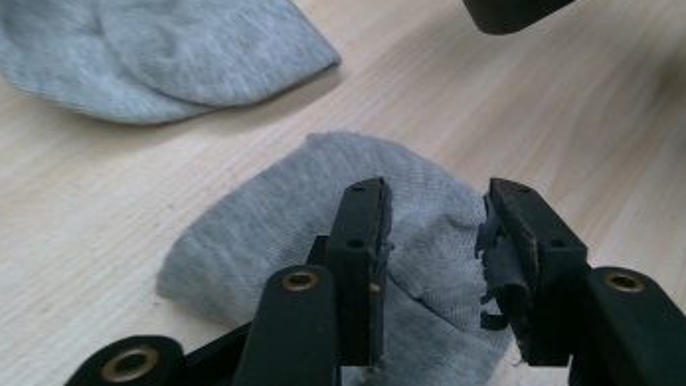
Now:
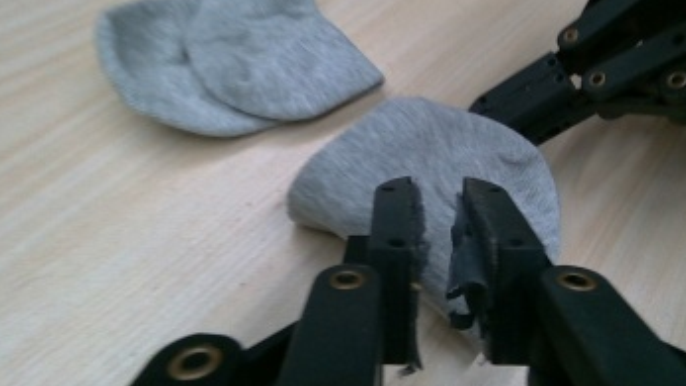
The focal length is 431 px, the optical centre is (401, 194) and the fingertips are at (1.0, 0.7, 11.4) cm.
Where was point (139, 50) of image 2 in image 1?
[40, 15]
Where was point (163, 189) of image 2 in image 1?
[64, 186]
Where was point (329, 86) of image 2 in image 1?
[272, 66]
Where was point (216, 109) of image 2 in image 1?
[134, 91]
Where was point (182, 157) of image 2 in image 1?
[92, 148]
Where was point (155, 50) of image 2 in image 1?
[62, 16]
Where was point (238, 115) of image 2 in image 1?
[161, 99]
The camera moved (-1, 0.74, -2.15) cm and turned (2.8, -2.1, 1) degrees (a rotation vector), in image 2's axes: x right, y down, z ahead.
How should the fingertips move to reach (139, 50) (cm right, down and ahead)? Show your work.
Same point in image 1: (40, 15)
Lens distortion: small
Without the rotation = (40, 15) rotated by (-2.8, 2.1, -1) degrees = (70, 50)
Parallax in x = 70 − 139 = -69 px
Pixels from centre = 70 − 401 = -331 px
Depth = (focal length × move right − pixels from centre × move ahead) ÷ parallax = (431 × (-1) − (-331) × (-2.15)) ÷ (-69) = (-431 − 711.65) ÷ (-69) = -1142.65 ÷ (-69) = 16.6 cm
Right of the camera ≈ -10.3 cm
Down from the camera ≈ -5.6 cm
From the fingertips = (right, down, depth) − fingertips = (-10.3, -5.6, 16.6) − (1.0, 0.7, 11.4) = (-11.3, -6.3, 5.2) cm
Between the fingers? no
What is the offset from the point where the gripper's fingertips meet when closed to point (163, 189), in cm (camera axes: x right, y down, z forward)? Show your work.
Same point in image 1: (64, 186)
Lens distortion: small
Without the rotation = (64, 186) rotated by (-2.8, 2.1, -1) degrees = (89, 213)
Parallax in x = 89 − 163 = -74 px
Pixels from centre = 89 − 401 = -312 px
Depth = (focal length × move right − pixels from centre × move ahead) ÷ parallax = (431 × (-1) − (-312) × (-2.15)) ÷ (-74) = (-431 − 670.8) ÷ (-74) = -1101.8 ÷ (-74) = 14.9 cm
Right of the camera = (x − centre x) × depth ÷ focal length = (163 − 401) × 14.9 ÷ 431 = -8.2 cm
Down from the camera = (y − centre y) × depth ÷ focal length = (189 − 194) × 14.9 ÷ 431 = -0.2 cm
From the fingertips = (right, down, depth) − fingertips = (-8.2, -0.2, 14.9) − (1.0, 0.7, 11.4) = (-9.2, -0.9, 3.5) cm
Between the fingers? no
